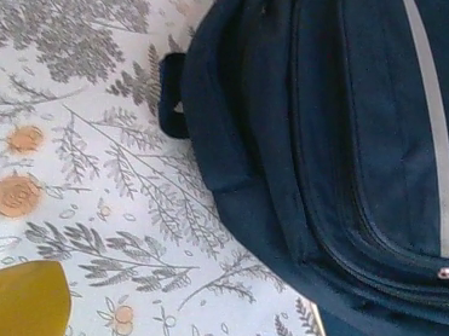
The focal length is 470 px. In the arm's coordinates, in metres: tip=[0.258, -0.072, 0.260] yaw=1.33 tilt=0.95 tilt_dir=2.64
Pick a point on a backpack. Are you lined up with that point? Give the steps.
Backpack: pixel (406, 129)
Where the gripper would land if it went straight down: (162, 320)
Offset right in the image ≈ 0.135 m
Offset up in the image ≈ 0.112 m
Image right, in the arm's axes = (cos(yaw), sin(yaw)) = (cos(1.33), sin(1.33)) = (0.238, 0.971)
Image up, in the arm's axes = (-sin(yaw), cos(yaw)) = (-0.971, 0.238)
Move = offset right · image right + offset up · image up = 0.135 · (0.238, 0.971) + 0.112 · (-0.971, 0.238) = (-0.077, 0.158) m
Target = tip + move = (0.258, -0.072) + (-0.077, 0.158) = (0.181, 0.086) m
Distance to move = √((-0.077)² + 0.158²) = 0.176 m
Lined up (within 0.02 m)? 0.176 ≥ 0.02, so no
